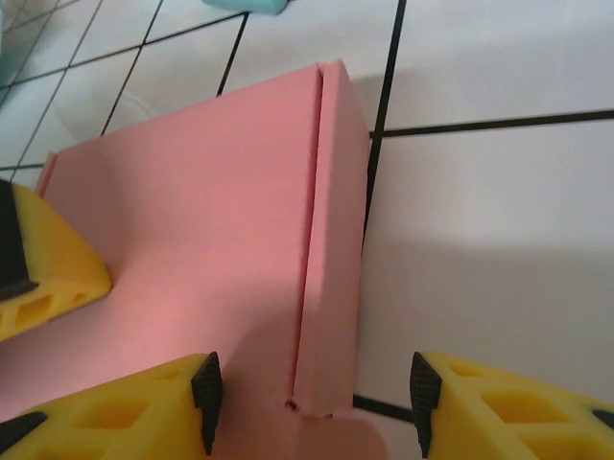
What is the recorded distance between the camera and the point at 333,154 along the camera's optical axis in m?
0.11

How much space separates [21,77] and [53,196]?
300 millimetres

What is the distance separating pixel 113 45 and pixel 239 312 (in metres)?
0.30

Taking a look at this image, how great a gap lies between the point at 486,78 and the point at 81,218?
0.553ft

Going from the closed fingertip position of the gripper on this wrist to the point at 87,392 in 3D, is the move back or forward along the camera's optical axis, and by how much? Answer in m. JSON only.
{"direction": "back", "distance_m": 0.022}

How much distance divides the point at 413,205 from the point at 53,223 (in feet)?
0.38

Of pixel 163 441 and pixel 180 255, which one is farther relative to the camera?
pixel 180 255

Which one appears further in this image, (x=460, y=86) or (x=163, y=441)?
(x=460, y=86)

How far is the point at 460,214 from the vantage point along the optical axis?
126mm

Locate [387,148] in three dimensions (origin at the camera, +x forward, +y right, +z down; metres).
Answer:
(0.149, 0.032, -0.034)

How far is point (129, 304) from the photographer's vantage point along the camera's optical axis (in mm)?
123

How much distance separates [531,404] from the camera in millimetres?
68

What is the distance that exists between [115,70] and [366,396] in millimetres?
293

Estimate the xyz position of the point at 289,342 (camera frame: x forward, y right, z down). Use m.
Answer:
(0.093, -0.004, 0.027)

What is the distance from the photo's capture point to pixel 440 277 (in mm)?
121

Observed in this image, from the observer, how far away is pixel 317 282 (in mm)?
97

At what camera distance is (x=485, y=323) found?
111 millimetres

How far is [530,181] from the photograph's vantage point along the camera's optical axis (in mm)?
120

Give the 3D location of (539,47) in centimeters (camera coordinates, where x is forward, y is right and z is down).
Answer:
(13.6, 8.4, -6.8)

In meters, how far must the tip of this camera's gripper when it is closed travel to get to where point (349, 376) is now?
0.03

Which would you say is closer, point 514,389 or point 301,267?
point 514,389

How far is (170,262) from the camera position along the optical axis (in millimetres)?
121

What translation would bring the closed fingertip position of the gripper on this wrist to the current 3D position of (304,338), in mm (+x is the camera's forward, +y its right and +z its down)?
(0, -3, -9)

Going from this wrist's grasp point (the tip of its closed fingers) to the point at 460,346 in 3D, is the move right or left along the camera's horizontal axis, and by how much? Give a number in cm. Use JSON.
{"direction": "right", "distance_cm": 4.3}

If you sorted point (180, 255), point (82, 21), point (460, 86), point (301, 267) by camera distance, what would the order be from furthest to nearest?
point (82, 21) → point (460, 86) → point (180, 255) → point (301, 267)

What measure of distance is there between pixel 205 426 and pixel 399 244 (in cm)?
8.3

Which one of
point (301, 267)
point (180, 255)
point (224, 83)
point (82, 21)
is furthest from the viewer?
point (82, 21)
